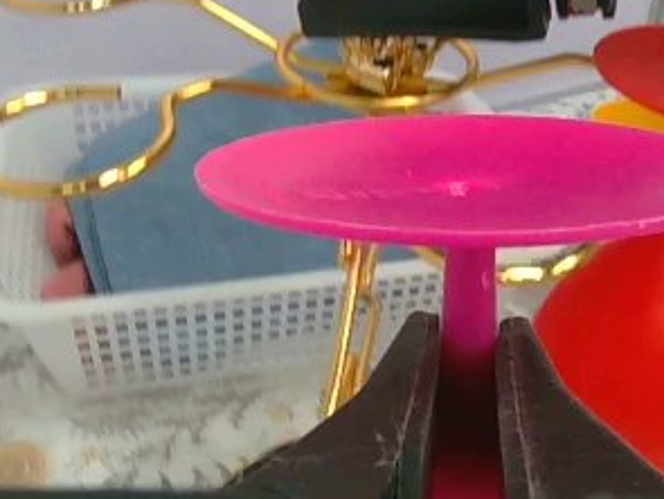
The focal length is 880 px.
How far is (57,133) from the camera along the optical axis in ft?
2.204

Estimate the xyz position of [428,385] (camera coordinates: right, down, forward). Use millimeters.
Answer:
(13, 17, 112)

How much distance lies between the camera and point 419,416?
101 mm

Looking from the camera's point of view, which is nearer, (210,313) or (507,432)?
(507,432)

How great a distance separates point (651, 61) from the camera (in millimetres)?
252

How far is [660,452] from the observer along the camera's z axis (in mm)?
286

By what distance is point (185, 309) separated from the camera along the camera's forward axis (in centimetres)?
48.9

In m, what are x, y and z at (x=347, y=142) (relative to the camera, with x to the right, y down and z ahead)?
(0.003, -0.018, 0.150)

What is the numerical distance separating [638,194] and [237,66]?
0.669 m

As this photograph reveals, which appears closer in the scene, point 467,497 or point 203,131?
point 467,497

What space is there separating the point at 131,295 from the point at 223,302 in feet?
0.154

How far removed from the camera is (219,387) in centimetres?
57.2

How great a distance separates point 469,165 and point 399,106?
143 millimetres

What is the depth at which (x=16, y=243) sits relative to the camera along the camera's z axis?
571 mm

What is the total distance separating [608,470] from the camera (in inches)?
3.22

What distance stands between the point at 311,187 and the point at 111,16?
1.986 feet

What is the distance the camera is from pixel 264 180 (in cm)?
12.6

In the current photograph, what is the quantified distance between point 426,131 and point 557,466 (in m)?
0.083

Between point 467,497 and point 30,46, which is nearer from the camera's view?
point 467,497

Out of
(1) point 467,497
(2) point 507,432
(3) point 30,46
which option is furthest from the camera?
(3) point 30,46

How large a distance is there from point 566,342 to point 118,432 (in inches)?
13.07

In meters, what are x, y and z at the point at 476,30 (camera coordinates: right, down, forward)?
(0.041, -0.063, 0.247)

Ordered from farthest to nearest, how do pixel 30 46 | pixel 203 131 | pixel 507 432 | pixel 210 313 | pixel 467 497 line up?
pixel 30 46
pixel 203 131
pixel 210 313
pixel 467 497
pixel 507 432
